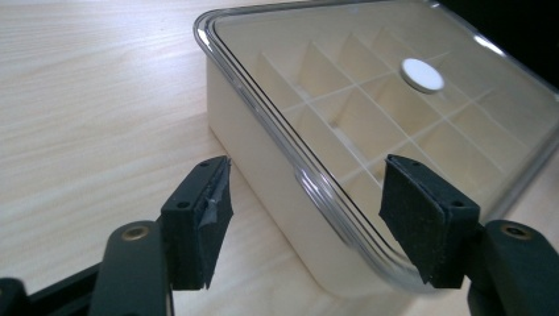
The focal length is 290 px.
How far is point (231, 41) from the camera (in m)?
0.207
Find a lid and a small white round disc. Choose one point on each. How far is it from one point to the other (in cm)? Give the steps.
Lid: at (309, 57), depth ≈ 26.8 cm
Small white round disc: at (422, 75), depth ≈ 27.7 cm
Gap across the image ≈ 11.3 cm
Depth gap = 27.7 − 26.8 = 0.9 cm
Straight-line distance = √(gap across the image² + depth gap²) = √(11.3² + 0.9²) = 11.3 cm
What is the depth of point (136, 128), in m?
0.219
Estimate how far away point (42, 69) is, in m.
0.227
